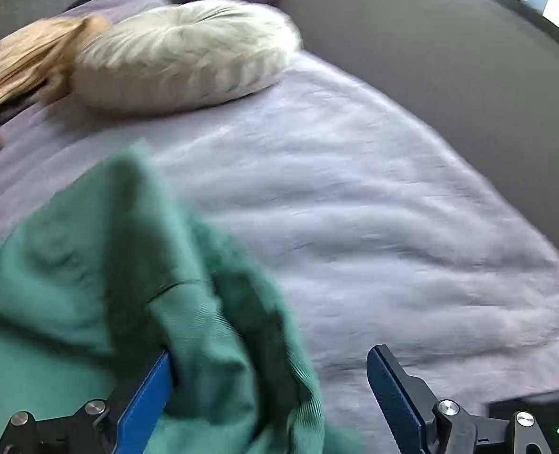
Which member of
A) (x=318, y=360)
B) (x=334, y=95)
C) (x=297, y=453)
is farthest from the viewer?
(x=334, y=95)

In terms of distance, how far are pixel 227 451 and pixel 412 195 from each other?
0.938ft

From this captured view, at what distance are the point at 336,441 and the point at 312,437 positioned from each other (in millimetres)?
38

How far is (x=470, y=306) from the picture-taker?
8.36 inches

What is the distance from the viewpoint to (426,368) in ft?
0.573

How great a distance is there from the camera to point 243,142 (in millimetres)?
301

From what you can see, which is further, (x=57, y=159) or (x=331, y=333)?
(x=57, y=159)

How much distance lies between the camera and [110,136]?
30.2 cm

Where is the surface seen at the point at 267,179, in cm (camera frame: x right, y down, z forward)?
(-1.1, -4.5, 26.9)

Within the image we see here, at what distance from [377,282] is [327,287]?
0.044m

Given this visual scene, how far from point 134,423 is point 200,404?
0.067 meters

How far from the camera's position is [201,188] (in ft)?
0.820

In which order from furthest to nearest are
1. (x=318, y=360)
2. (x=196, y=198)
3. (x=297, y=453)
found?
(x=196, y=198), (x=318, y=360), (x=297, y=453)

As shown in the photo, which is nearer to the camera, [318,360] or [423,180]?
[318,360]

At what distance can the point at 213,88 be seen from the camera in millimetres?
363

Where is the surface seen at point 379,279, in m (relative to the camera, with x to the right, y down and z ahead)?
(0.080, 0.040, 0.220)

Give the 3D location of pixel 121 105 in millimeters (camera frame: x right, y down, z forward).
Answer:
(-211, -175, 333)

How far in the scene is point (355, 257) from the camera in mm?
230

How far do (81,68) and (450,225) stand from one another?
21.10 inches

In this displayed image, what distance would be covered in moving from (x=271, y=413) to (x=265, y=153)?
0.237 metres

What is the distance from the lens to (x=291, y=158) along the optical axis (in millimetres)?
295

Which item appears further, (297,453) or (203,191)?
(203,191)

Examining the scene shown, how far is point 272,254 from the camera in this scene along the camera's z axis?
216 millimetres
